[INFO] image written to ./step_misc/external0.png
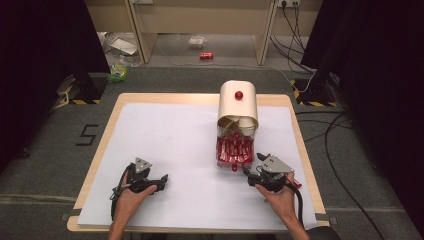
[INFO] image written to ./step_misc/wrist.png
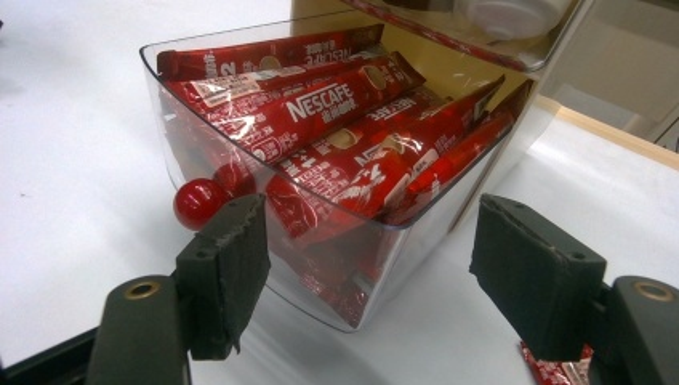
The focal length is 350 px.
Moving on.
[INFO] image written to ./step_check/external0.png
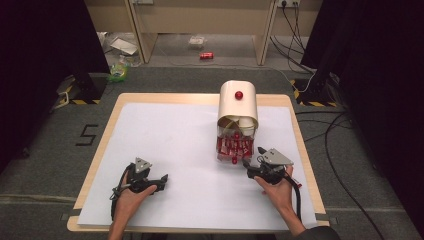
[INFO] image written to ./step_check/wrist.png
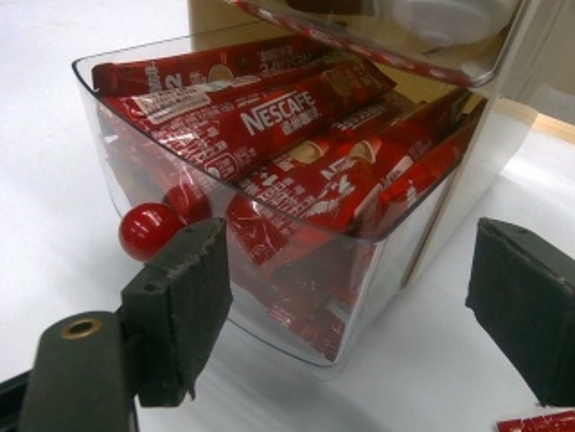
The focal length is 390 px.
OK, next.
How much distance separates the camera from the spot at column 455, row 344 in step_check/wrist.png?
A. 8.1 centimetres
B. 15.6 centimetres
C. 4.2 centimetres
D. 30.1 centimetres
B
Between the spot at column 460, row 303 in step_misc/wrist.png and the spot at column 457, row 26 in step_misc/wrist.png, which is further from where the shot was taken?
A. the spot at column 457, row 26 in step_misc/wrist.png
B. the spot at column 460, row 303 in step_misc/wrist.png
B
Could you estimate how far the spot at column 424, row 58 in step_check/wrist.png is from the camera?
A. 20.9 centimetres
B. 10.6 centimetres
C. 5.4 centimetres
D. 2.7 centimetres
B
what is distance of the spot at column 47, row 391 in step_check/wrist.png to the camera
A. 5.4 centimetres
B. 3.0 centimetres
A
